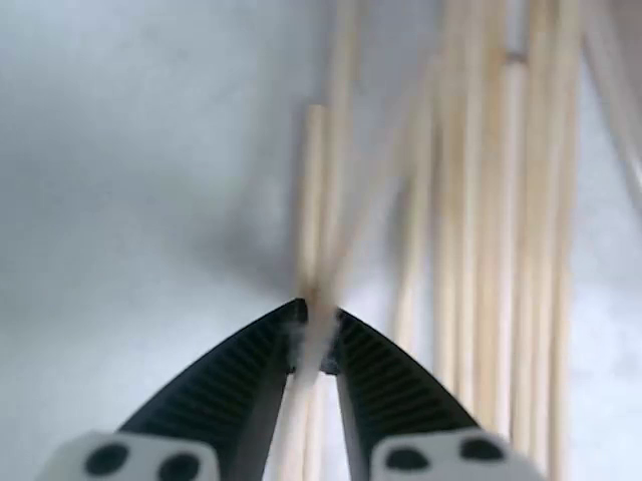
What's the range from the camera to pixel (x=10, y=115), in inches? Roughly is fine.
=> 4 inches.
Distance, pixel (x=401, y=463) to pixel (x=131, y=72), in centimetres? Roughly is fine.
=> 10 centimetres.
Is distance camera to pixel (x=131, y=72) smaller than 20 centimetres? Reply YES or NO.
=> YES.
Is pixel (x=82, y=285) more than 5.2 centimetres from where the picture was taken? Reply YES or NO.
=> YES.
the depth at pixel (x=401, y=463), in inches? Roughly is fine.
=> 3 inches.
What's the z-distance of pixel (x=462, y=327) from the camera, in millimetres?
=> 135 millimetres.
